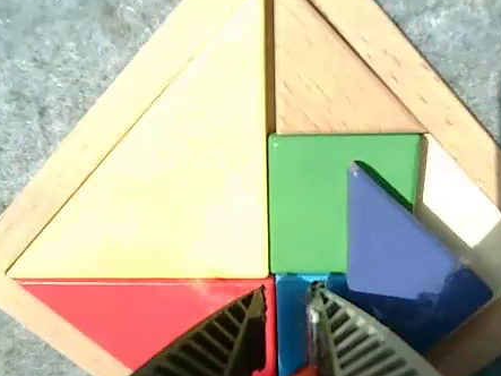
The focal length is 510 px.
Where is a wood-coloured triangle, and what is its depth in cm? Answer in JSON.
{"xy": [325, 77], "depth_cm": 11.4}
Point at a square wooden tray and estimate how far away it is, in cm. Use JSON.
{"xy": [115, 125], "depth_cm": 11.9}
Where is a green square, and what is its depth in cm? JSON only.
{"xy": [308, 206], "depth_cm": 12.4}
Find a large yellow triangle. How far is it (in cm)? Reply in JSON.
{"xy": [161, 189], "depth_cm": 12.4}
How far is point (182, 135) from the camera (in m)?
0.12
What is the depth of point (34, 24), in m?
0.12
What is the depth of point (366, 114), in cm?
11.7
